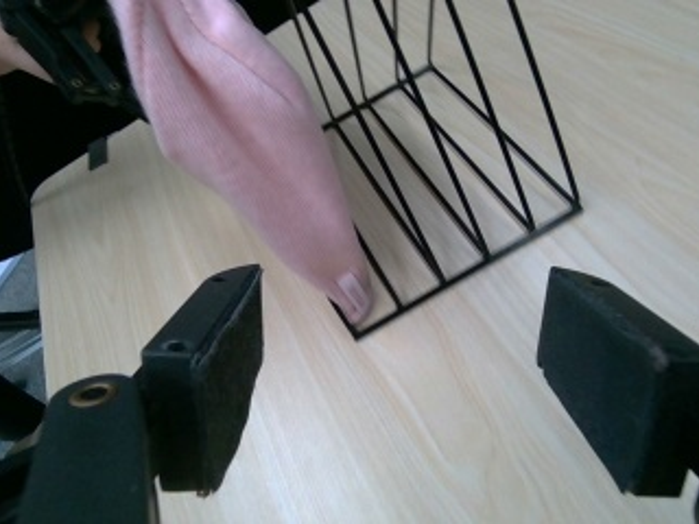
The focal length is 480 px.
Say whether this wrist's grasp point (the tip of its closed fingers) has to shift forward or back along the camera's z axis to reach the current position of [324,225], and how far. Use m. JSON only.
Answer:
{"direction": "forward", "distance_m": 0.126}

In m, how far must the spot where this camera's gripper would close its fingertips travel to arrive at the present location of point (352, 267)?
0.155

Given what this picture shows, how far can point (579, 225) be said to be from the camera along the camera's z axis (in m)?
0.285

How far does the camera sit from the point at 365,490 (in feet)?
0.816

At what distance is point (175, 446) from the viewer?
0.071 metres

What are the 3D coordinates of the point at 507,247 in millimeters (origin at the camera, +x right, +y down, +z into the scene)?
(97, -9, 290)

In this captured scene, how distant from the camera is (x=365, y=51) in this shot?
440 mm

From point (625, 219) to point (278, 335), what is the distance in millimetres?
226

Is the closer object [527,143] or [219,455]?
[219,455]

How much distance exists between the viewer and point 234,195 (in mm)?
211

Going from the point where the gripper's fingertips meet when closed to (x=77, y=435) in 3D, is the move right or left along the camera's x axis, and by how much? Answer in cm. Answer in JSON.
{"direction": "left", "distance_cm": 4.3}

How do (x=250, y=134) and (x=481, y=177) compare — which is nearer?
(x=250, y=134)

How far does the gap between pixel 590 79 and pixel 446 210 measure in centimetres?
14.8

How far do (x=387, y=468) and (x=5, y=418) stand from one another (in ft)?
1.728

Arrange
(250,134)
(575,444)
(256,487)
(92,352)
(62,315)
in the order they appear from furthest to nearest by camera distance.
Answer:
(62,315)
(92,352)
(256,487)
(575,444)
(250,134)

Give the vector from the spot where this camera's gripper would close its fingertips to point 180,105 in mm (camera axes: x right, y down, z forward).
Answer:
(-77, -69, 77)

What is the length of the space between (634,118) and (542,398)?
0.658 feet

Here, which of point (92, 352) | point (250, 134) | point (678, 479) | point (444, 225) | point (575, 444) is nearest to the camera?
point (678, 479)

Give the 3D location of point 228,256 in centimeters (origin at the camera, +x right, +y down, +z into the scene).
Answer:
(-9.3, -0.4, 36.5)

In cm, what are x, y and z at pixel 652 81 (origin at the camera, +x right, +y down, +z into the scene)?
(20.9, -12.4, 32.3)

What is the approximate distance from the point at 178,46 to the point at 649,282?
26.1 centimetres

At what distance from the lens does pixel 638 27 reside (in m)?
0.351

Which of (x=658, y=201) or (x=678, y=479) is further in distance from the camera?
(x=658, y=201)

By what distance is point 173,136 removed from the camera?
19.3 centimetres

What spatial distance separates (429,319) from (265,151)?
0.142 m

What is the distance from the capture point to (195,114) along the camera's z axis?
19.2cm

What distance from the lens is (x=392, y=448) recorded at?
0.255 m
